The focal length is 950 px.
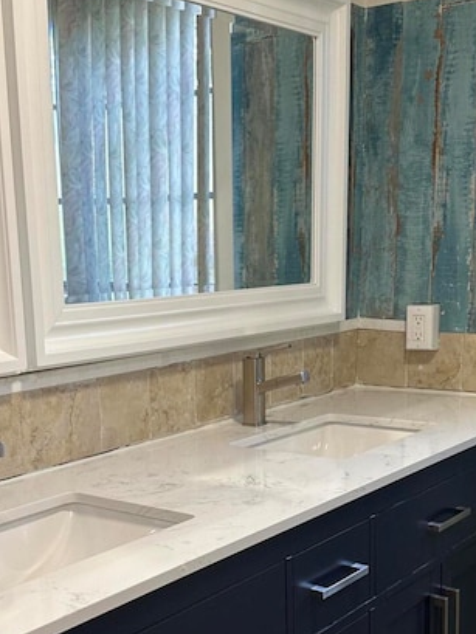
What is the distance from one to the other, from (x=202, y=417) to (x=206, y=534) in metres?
0.82

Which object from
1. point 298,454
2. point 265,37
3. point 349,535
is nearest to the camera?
point 349,535

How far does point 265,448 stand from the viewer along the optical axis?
2021mm

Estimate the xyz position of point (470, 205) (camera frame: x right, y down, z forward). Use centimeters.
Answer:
(60, -28, 254)

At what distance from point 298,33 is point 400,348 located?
2.85ft

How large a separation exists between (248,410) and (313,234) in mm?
544

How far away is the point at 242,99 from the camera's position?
7.38 ft

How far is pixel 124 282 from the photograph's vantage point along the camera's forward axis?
191 cm

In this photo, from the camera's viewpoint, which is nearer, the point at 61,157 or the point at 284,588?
the point at 284,588

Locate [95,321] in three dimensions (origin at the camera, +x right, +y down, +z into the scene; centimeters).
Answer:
(-28, 1, 183)

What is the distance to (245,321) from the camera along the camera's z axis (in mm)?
2246

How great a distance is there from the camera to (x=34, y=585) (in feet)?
3.74

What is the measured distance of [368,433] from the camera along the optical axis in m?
2.28

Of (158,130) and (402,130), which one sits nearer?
(158,130)

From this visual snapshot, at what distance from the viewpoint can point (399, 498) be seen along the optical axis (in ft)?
5.87

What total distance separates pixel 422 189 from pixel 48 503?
57.9 inches

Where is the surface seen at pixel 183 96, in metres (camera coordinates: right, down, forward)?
(-0.12, -0.46, 2.07)

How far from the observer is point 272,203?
2.36 metres

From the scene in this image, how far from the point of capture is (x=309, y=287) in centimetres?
248

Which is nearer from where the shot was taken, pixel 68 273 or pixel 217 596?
pixel 217 596

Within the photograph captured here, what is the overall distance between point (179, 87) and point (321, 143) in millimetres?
565

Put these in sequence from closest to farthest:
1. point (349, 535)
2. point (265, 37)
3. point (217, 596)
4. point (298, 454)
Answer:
point (217, 596), point (349, 535), point (298, 454), point (265, 37)

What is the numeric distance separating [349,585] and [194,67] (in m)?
1.13
